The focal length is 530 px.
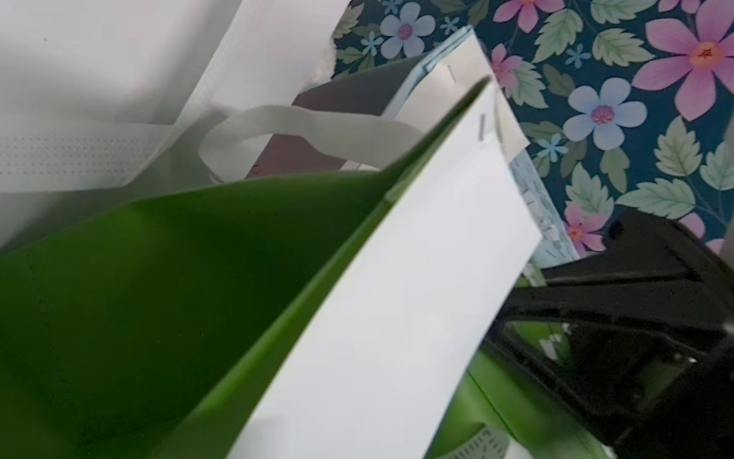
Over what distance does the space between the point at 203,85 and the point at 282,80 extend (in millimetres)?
52

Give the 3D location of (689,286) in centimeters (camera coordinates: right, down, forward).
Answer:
(10.6, 1.8, 21.9)

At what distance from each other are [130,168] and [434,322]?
121 millimetres

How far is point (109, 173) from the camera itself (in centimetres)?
18.0

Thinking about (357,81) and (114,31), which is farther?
(357,81)

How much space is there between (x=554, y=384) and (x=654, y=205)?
24.68 inches

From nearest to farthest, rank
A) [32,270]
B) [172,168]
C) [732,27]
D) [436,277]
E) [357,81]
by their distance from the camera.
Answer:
[436,277] → [32,270] → [172,168] → [357,81] → [732,27]

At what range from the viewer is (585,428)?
25.0cm

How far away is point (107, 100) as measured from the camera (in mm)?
173

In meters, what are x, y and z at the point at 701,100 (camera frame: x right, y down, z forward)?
(0.392, -0.152, 0.775)

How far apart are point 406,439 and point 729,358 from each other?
12.0 cm

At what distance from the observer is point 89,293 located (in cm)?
16.7

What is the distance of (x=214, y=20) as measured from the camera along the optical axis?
0.198 meters

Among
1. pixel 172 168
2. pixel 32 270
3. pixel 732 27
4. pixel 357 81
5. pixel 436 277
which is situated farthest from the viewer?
pixel 732 27

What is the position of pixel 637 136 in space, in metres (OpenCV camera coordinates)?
(0.333, -0.116, 0.796)

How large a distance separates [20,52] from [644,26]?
32.33 inches

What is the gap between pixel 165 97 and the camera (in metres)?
0.194

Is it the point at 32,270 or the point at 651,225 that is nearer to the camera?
the point at 32,270

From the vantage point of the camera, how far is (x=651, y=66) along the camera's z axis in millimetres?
794

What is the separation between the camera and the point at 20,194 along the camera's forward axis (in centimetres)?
17.6

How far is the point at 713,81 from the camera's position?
0.772 meters

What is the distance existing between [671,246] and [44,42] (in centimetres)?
24.1

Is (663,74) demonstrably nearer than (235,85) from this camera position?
No
